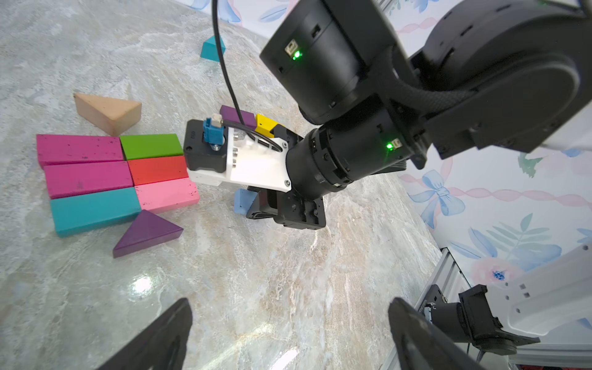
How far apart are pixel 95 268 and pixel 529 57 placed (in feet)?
1.062

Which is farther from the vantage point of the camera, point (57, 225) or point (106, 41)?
point (106, 41)

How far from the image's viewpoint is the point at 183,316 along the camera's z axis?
8.7 centimetres

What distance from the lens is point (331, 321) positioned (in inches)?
11.86

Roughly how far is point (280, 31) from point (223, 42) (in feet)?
1.274

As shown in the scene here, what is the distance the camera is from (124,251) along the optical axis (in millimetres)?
191

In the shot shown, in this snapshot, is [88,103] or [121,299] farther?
[88,103]

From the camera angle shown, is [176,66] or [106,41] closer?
[106,41]

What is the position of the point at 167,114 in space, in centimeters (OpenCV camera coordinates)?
(-17.6, -9.8, 29.3)

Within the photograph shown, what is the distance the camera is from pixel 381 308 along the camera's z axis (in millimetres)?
372

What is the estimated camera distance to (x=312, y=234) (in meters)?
0.353

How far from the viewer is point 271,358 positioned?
23.6 cm

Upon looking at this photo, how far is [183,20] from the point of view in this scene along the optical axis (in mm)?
399

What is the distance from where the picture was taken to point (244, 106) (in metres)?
0.394

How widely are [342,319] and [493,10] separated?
34.3 cm

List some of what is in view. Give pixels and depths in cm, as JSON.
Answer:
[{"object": "purple prism", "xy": [145, 232], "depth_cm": 19.3}, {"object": "tan prism", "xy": [109, 112], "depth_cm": 22.1}, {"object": "teal brick", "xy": [94, 209], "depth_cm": 19.1}]

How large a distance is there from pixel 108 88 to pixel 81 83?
0.94 inches

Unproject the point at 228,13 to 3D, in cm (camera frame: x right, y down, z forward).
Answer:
(-15.2, -39.8, 50.4)
